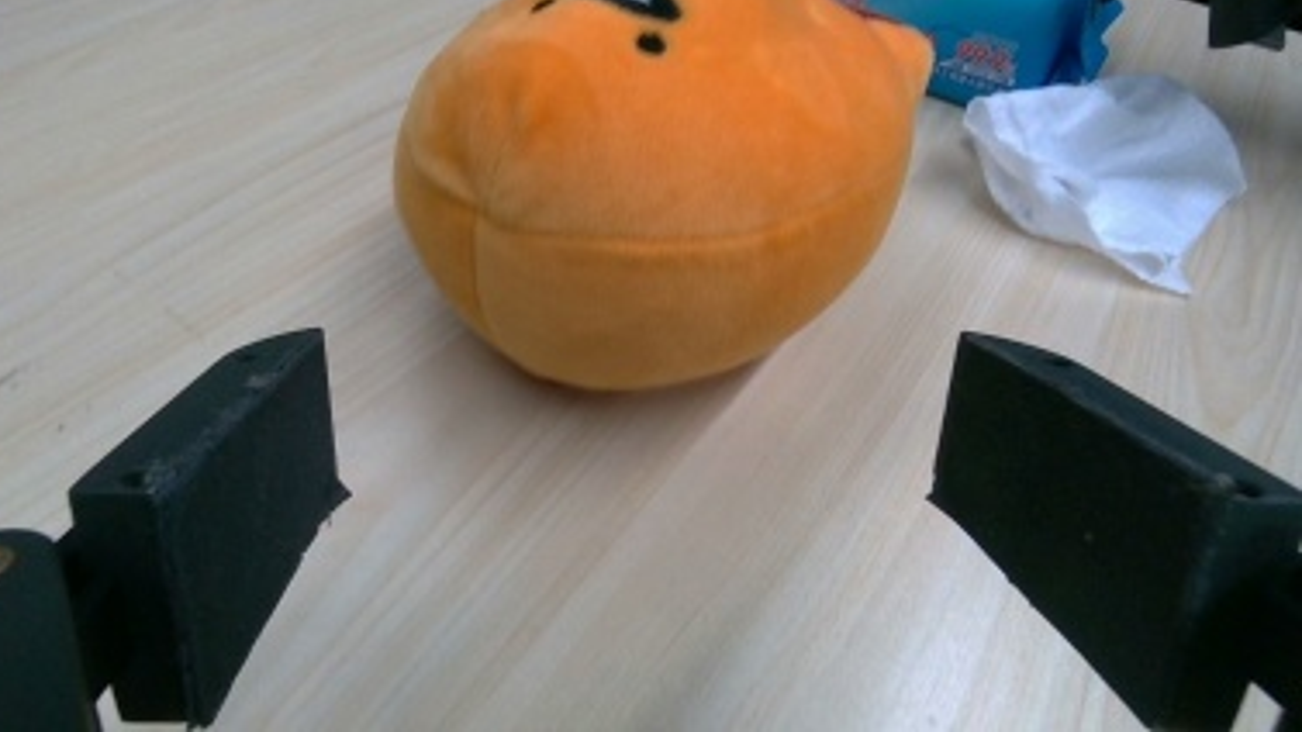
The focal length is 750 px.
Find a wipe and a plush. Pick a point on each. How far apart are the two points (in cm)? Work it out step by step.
Wipe: pixel (1110, 164), depth ~ 29.3 cm
Plush: pixel (657, 122), depth ~ 14.3 cm
Gap in the image plane ~ 19.7 cm
Depth gap = 29.3 - 14.3 = 15.0 cm
Total distance = sqrt(gap in the image plane**2 + depth gap**2) = sqrt(19.7**2 + 15.0**2) = 24.8 cm
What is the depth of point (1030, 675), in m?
0.169
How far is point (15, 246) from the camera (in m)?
0.241
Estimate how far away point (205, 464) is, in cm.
6.8
